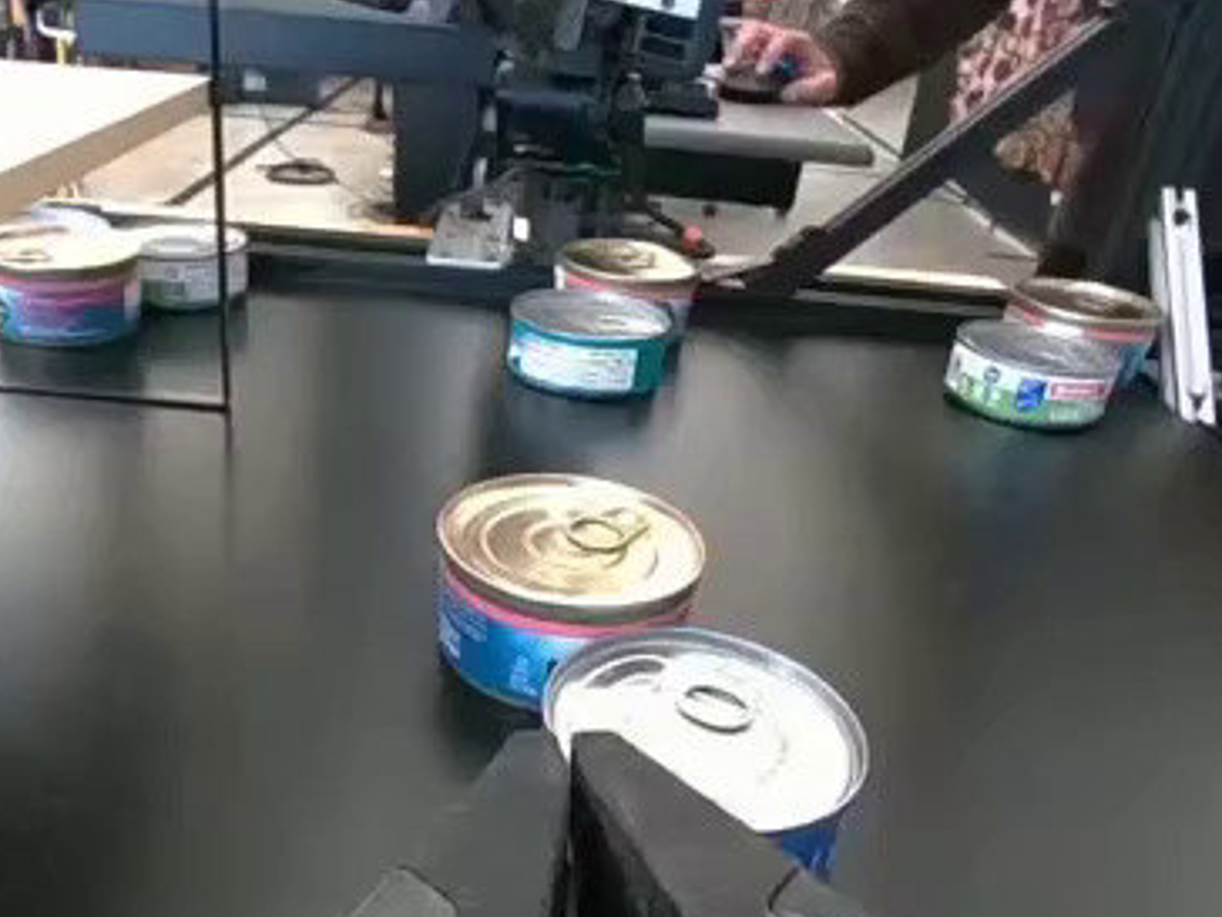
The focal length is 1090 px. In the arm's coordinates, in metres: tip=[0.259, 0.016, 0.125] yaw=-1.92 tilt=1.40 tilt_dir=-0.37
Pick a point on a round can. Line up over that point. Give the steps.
Round can: at (710, 703)
Where the gripper would land: below the picture
Offset right in the picture ~ 0.063 m
Offset up in the picture ~ 0.157 m
Picture right, in the arm's axes = (cos(yaw), sin(yaw)) = (cos(-1.92), sin(-1.92)) = (-0.342, -0.940)
Picture up, in the arm's axes = (-sin(yaw), cos(yaw)) = (0.940, -0.342)
Move = offset right * picture right + offset up * picture up = 0.063 * (-0.342, -0.940) + 0.157 * (0.940, -0.342) = (0.126, -0.113) m
Target = tip + move = (0.259, 0.016) + (0.126, -0.113) = (0.385, -0.097) m
Distance to move = sqrt(0.126**2 + (-0.113)**2) = 0.169 m
Lined up before moving (within 0.02 m)? 0.169 >= 0.02, so no
